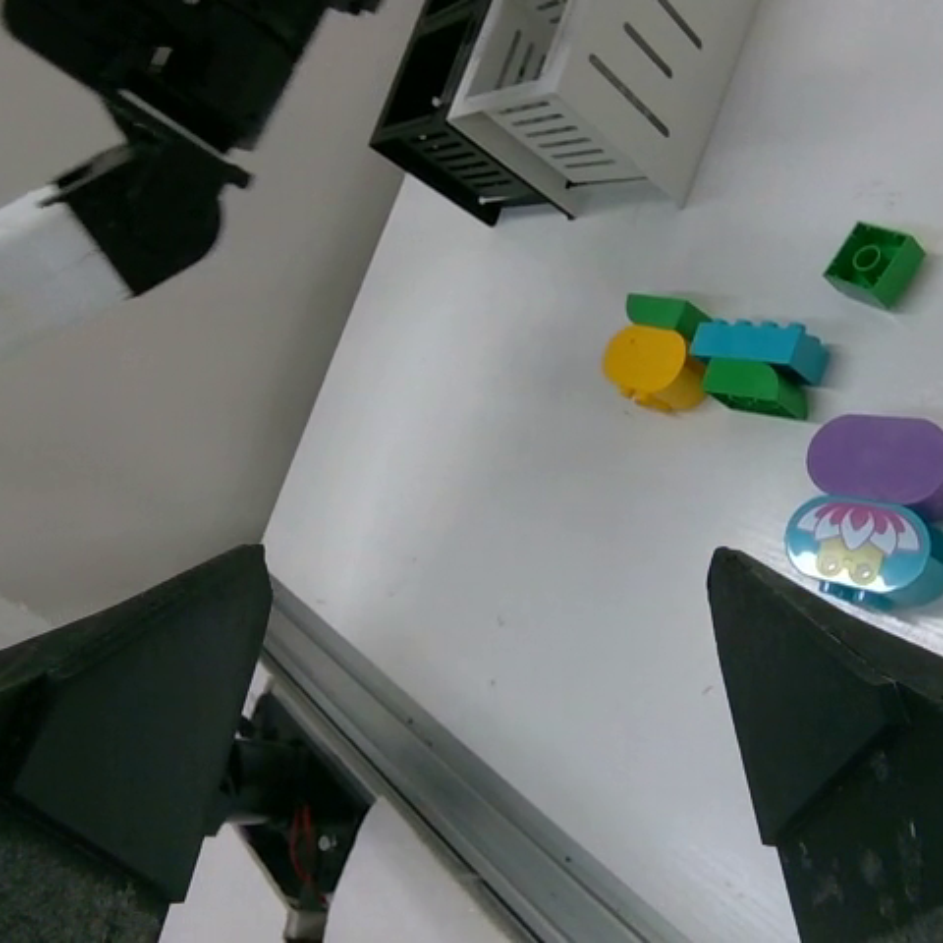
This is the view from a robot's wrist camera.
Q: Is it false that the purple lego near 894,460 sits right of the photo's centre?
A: No.
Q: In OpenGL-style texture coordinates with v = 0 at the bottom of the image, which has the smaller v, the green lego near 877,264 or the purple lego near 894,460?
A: The purple lego.
